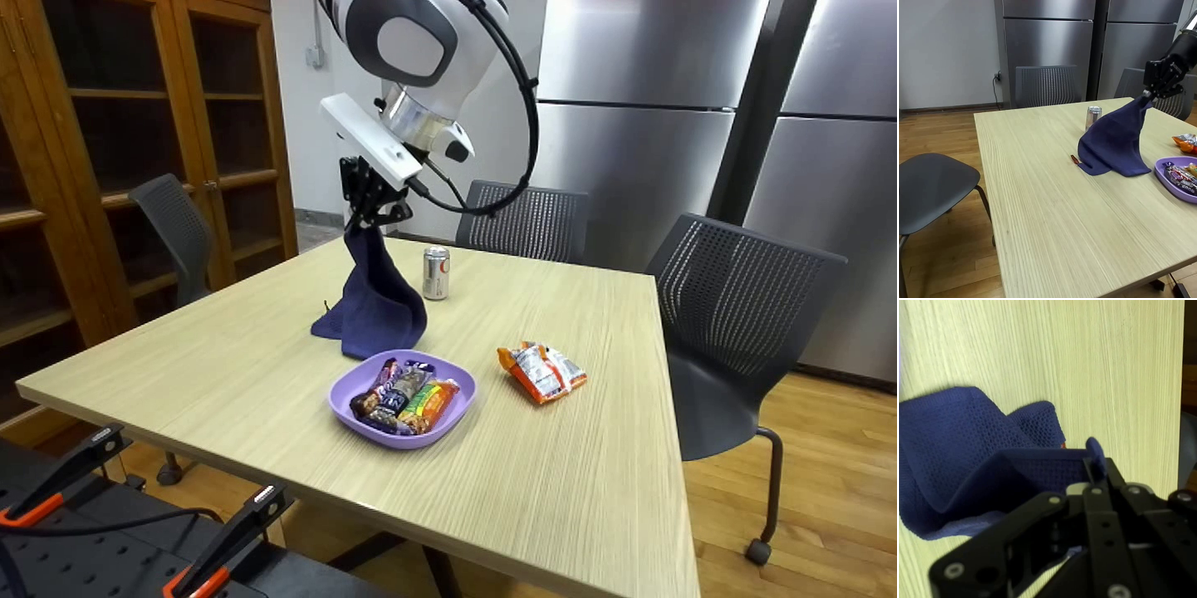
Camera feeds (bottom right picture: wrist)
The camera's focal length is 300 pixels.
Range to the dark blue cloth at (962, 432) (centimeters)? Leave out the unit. 31.5
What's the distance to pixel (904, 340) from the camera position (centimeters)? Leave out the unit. 28.1
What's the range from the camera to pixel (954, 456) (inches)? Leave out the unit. 12.0
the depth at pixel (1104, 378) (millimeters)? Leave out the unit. 441
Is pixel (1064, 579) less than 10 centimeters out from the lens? yes
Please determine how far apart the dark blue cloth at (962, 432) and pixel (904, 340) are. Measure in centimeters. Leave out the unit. 10.1
